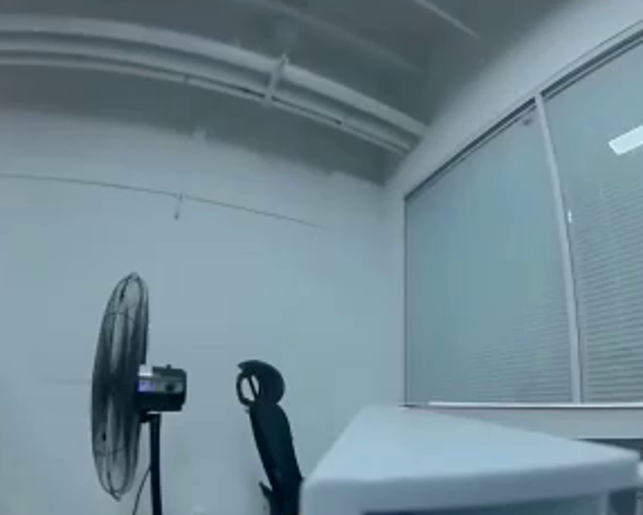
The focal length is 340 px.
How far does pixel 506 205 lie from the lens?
1.427 m

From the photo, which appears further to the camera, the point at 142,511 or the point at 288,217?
the point at 288,217

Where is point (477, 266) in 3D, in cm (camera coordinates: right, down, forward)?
(72.0, 1.5, 150.4)

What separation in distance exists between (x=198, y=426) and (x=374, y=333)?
3.768 ft

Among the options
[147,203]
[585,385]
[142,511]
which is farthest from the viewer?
[147,203]

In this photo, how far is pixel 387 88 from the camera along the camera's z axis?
2.730m

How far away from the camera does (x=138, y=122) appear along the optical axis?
2225 mm

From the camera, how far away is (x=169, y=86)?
2.403 metres

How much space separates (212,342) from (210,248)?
21.47 inches

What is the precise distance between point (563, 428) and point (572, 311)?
0.949 meters

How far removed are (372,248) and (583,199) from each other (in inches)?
57.29

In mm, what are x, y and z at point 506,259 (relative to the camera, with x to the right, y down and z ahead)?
(780, -25, 1339)

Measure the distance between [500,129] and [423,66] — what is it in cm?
117.7

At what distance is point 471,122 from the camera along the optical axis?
6.008 feet

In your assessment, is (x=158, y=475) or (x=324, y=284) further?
(x=324, y=284)

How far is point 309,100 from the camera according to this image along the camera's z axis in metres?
2.159

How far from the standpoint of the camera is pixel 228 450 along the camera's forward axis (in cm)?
159.9

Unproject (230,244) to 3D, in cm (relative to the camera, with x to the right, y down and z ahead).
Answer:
(-53.1, -8.8, 209.1)

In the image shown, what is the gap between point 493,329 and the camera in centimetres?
130.3

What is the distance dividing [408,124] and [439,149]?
320 millimetres

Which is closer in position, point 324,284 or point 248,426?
point 248,426

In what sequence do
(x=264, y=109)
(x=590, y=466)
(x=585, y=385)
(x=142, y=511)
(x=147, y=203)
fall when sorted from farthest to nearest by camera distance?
(x=264, y=109), (x=147, y=203), (x=142, y=511), (x=585, y=385), (x=590, y=466)

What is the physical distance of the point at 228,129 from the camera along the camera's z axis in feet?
7.935
